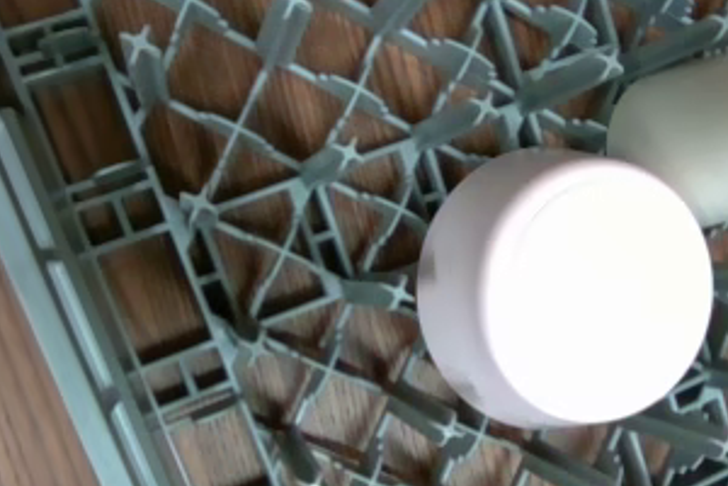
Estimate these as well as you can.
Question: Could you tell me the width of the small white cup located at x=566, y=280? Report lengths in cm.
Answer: About 11.4 cm across.

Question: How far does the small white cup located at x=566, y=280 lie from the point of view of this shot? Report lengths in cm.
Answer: Estimated at 29.0 cm.

